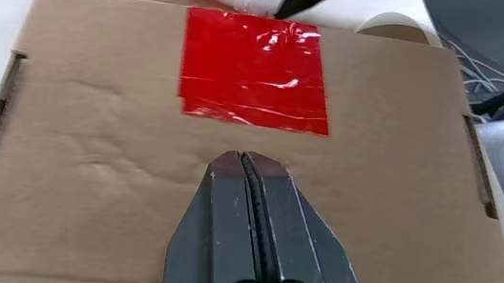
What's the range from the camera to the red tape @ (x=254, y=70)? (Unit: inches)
In this image, the depth of the red tape @ (x=254, y=70) is roughly 4.5 in.

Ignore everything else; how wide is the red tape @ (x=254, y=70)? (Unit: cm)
Side to side, the width of the red tape @ (x=254, y=70) is about 4.3 cm.

